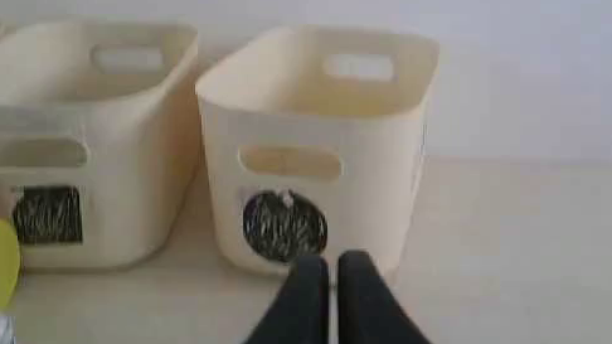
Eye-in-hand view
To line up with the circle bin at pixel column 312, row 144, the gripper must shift left.
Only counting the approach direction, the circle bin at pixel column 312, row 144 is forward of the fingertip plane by 306 mm.
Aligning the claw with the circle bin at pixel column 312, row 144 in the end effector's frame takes 13 mm to the left and 91 mm down.
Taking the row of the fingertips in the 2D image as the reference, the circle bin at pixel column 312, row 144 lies above it.
